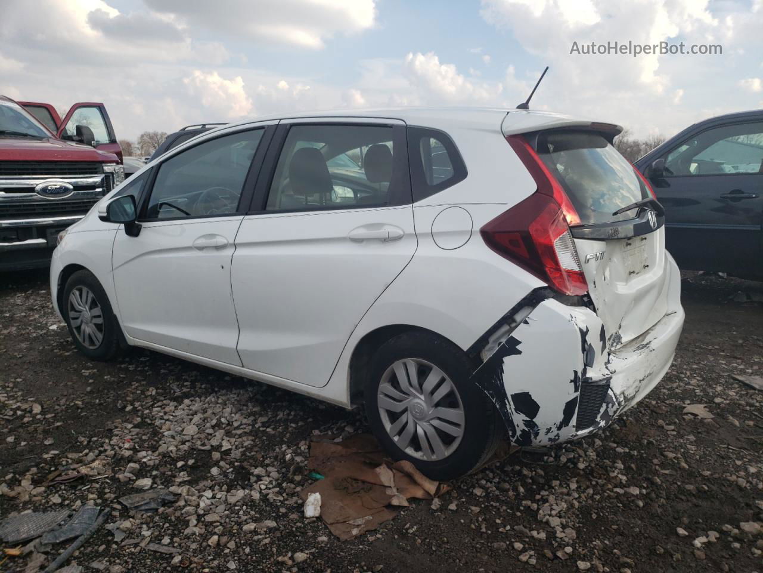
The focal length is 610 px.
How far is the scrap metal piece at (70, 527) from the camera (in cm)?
250.6
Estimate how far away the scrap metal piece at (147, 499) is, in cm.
271.9
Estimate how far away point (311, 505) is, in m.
2.64
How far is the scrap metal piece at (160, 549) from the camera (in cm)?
239.3
